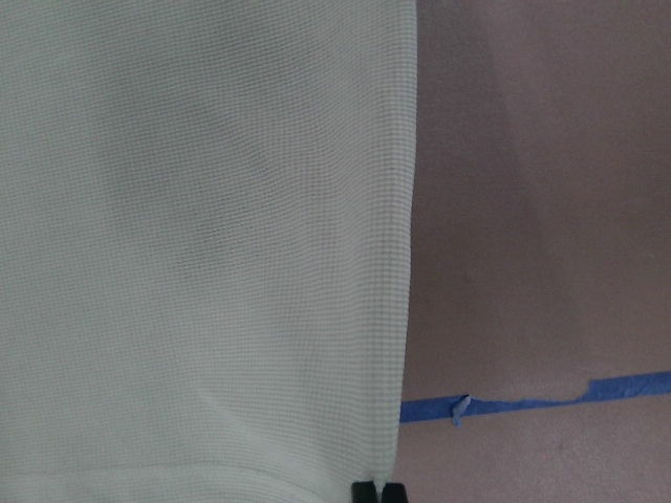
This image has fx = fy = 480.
Prompt: What's the distance from my viewpoint to the point at 94,175 in cm? Digits only.
Response: 22.8

Prompt: depth of the point at 220,48
Use cm. Digits only.
Response: 21.7

Prompt: Give the depth of the point at 557,412 relative to the camera. Use cm. Digits only.
Response: 21.6

